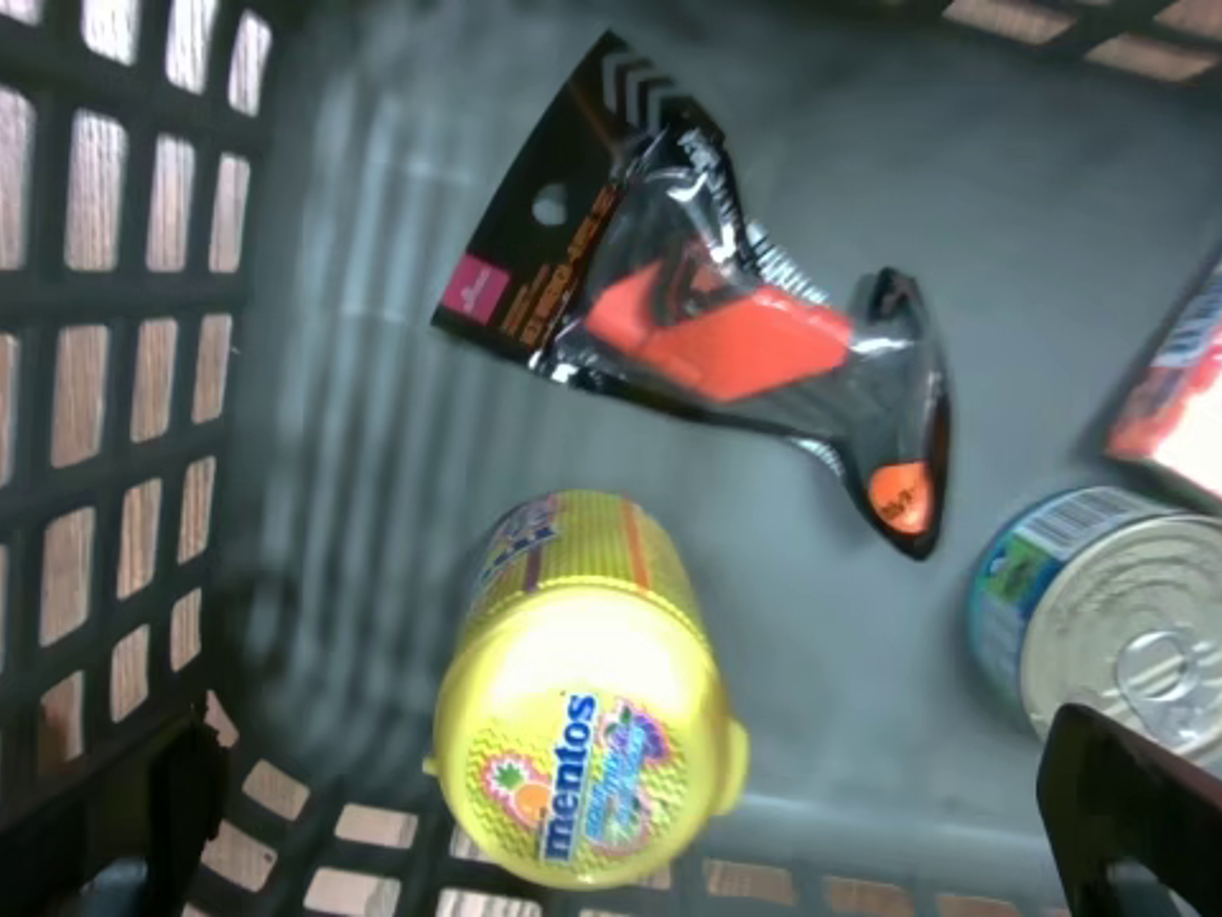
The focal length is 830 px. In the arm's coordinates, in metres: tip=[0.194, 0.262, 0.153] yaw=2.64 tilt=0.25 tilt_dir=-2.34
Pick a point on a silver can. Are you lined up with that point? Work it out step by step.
Silver can: pixel (1129, 597)
Spot straight below the gripper: (603, 570)
Offset right in the picture: about 0.138 m
Offset up in the picture: about -0.025 m
Picture right, in the arm's axes = (cos(yaw), sin(yaw)) = (cos(2.64), sin(2.64)) = (-0.877, 0.481)
Picture up, in the arm's axes = (-sin(yaw), cos(yaw)) = (-0.481, -0.877)
Move = offset right * picture right + offset up * picture up = 0.138 * (-0.877, 0.481) + (-0.025) * (-0.481, -0.877) = (-0.109, 0.088) m
New position = tip + move = (0.194, 0.262) + (-0.109, 0.088) = (0.085, 0.350) m
Distance to move = sqrt((-0.109)^2 + 0.088^2) = 0.140 m
Lined up (within 0.02 m)? 0.140 >= 0.02, so no
